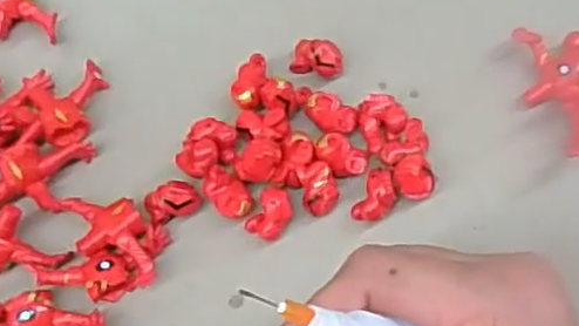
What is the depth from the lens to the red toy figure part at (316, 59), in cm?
30.3
